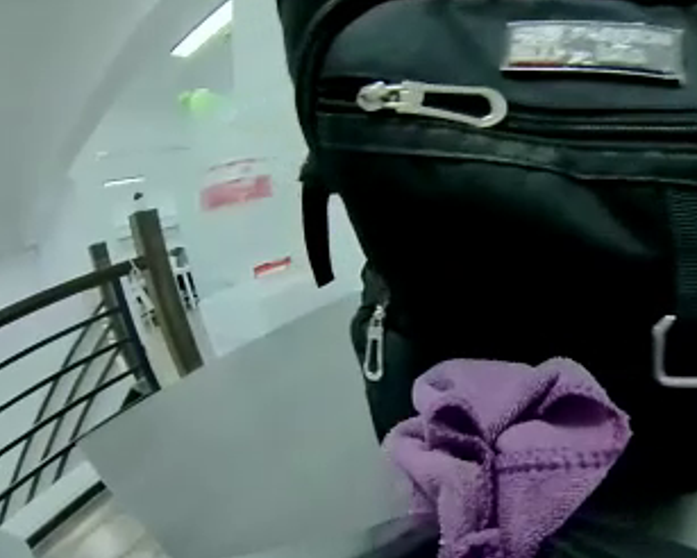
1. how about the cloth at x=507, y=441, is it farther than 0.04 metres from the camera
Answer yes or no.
yes
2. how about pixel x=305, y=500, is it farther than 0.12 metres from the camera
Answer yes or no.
yes
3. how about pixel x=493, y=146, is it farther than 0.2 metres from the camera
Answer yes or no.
no
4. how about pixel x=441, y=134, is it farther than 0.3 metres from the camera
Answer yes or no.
no
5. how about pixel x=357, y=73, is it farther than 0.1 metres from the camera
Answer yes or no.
yes
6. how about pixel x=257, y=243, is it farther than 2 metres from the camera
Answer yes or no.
no
